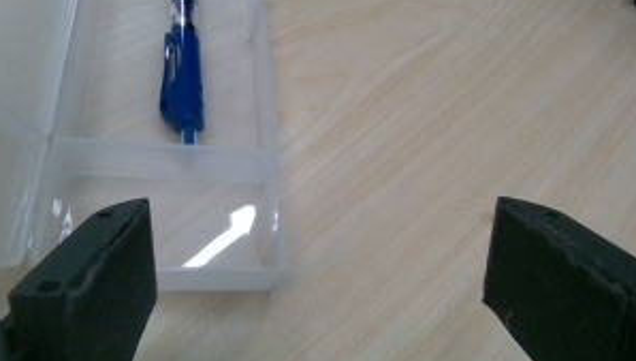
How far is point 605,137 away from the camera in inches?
9.73

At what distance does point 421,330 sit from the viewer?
0.161 meters

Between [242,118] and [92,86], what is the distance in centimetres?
5.9

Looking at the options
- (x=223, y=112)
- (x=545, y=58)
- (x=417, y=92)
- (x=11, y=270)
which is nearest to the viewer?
(x=11, y=270)

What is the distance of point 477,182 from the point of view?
0.205m

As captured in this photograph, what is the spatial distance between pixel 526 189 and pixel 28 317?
201 mm

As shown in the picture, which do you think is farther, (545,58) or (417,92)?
(545,58)

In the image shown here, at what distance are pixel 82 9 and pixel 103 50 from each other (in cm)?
2.2

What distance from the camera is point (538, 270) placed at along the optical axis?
0.278ft

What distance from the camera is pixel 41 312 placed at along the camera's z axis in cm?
6.0

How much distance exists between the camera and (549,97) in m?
0.252

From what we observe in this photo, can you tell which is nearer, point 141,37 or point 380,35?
point 141,37

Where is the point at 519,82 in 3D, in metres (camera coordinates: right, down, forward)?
(0.104, -0.051, 0.252)

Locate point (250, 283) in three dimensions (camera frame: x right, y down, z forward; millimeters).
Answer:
(-22, 34, 150)

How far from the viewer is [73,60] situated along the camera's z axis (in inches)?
6.83

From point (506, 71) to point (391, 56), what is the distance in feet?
0.216

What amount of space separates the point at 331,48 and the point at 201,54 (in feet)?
0.205

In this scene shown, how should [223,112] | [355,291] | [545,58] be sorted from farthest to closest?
[545,58]
[223,112]
[355,291]

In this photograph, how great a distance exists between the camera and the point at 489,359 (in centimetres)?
16.3

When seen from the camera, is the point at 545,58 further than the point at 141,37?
Yes

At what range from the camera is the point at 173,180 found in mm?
163

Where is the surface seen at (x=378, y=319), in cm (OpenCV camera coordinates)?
(2.0, 4.7, 15.9)

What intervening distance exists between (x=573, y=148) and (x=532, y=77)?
45 mm
